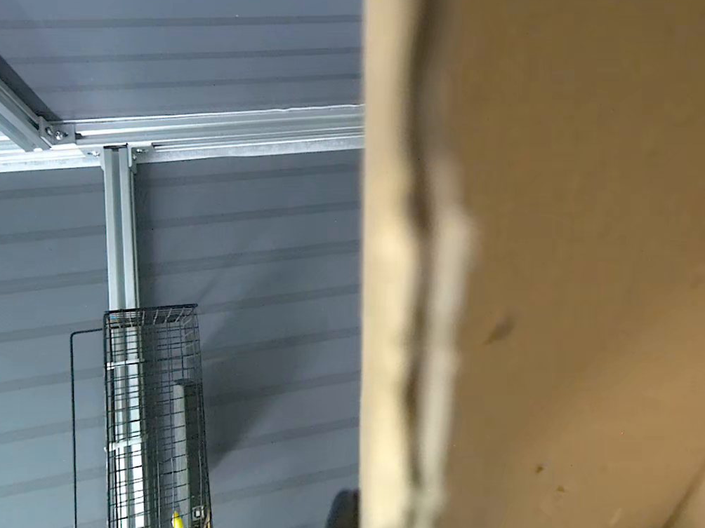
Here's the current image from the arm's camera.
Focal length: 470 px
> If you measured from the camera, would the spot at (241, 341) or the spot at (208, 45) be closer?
The spot at (208, 45).
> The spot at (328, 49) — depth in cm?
54.8 cm.
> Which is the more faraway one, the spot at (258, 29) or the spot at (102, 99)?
The spot at (102, 99).
